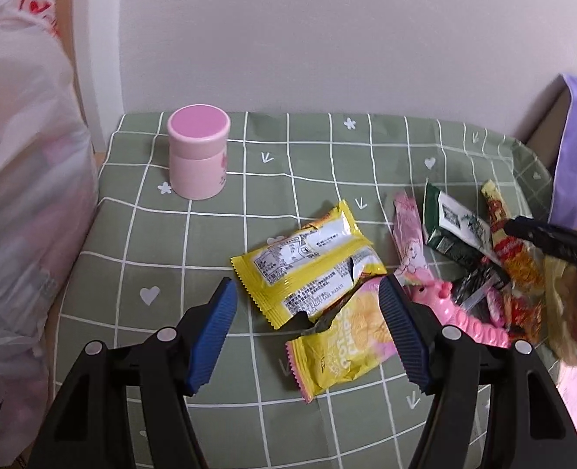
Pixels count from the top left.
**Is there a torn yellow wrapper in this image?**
yes

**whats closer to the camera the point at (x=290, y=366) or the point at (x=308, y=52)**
the point at (x=290, y=366)

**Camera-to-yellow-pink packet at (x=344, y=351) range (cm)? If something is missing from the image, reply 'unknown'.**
15.9 cm

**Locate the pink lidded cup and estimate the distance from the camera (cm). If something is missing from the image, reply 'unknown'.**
(x=197, y=151), 17.9 cm

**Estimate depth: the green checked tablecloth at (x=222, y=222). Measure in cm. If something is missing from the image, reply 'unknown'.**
21.5 cm

